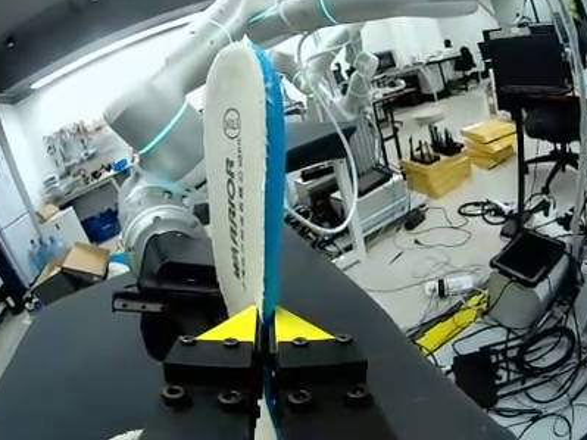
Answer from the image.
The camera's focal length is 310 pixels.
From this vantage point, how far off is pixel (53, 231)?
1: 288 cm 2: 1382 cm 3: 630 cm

1

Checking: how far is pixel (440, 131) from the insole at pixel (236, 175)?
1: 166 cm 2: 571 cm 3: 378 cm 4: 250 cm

4

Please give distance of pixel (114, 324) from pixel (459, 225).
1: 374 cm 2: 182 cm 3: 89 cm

2

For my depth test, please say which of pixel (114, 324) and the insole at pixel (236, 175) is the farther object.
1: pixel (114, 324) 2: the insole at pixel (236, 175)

1

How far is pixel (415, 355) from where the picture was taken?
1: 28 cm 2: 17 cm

1

